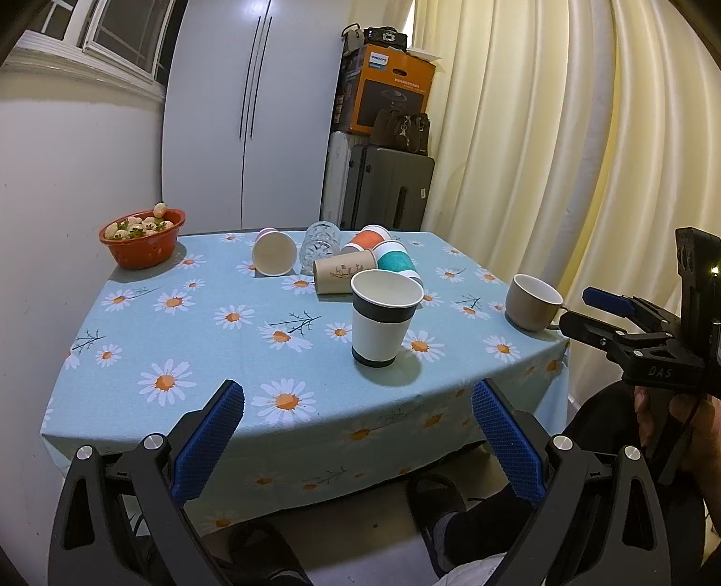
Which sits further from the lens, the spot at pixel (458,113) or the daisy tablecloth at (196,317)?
spot at pixel (458,113)
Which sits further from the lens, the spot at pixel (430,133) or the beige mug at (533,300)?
spot at pixel (430,133)
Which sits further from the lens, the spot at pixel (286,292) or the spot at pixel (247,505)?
spot at pixel (286,292)
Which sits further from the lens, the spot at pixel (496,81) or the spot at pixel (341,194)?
spot at pixel (341,194)
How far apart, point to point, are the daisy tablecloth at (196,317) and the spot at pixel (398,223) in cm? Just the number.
127.0
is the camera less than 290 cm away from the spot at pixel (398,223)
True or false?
true
